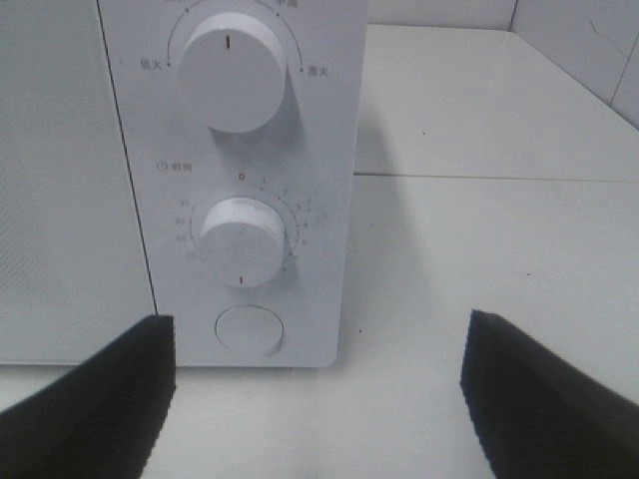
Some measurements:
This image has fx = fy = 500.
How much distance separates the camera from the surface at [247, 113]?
0.178 meters
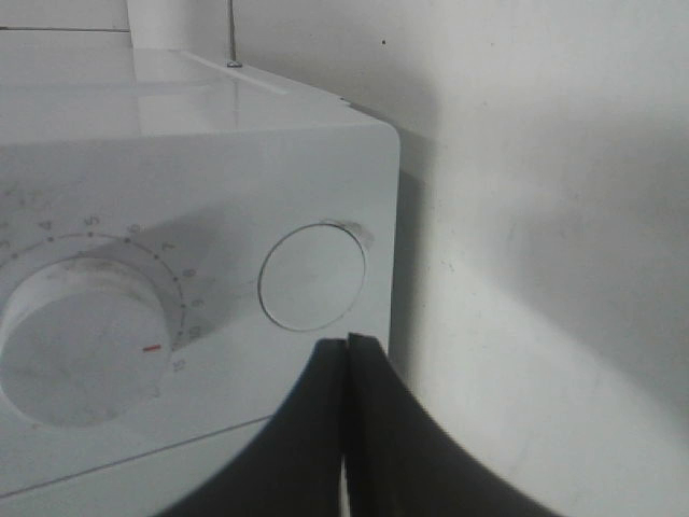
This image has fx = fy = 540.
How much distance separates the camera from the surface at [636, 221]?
0.114 meters
